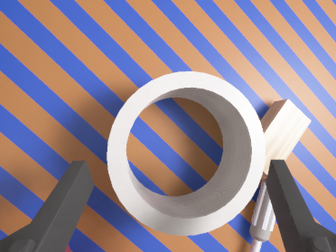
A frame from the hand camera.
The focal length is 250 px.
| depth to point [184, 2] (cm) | 19.3 |
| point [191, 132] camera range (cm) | 19.3 |
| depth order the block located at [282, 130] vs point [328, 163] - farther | point [328, 163] |
